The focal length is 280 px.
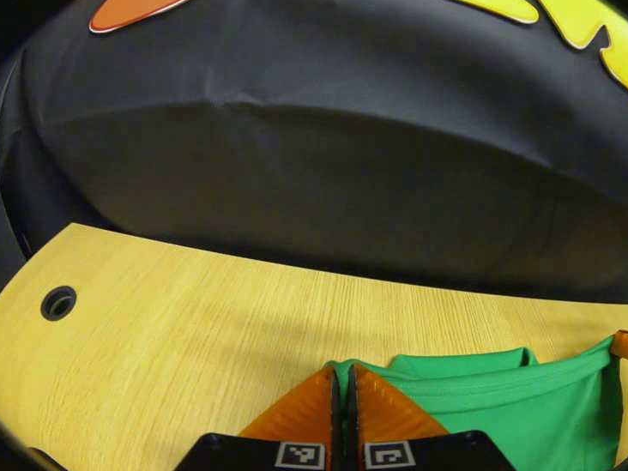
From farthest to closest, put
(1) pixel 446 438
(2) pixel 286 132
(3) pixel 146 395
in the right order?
(2) pixel 286 132
(3) pixel 146 395
(1) pixel 446 438

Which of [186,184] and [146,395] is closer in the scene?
[146,395]

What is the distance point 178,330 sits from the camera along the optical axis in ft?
0.657

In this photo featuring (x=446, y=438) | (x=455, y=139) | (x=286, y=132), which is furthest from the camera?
(x=286, y=132)

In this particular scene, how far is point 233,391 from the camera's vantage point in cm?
15.9

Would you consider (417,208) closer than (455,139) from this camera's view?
No

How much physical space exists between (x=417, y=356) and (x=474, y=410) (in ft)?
0.241

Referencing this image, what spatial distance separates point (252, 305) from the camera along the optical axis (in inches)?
9.24

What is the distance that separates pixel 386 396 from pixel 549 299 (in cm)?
33.4

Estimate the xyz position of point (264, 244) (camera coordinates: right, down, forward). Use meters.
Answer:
(-0.052, 0.010, 0.285)

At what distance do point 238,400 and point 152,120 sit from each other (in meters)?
0.288

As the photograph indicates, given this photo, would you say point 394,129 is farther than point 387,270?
No

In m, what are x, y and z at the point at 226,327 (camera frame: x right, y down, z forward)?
(-0.076, 0.085, 0.211)

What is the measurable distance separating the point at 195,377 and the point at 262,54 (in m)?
0.286

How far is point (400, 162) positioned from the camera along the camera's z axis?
0.674ft

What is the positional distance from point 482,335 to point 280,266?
0.733 ft

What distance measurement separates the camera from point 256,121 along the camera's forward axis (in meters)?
0.207

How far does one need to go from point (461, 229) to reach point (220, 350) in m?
0.243

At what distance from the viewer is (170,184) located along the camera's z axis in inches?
10.21

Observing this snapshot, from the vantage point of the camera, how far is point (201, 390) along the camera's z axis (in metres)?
0.155

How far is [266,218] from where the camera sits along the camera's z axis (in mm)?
265

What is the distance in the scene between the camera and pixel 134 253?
0.909ft

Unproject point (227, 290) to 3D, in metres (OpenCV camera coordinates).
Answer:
(-0.084, 0.058, 0.249)
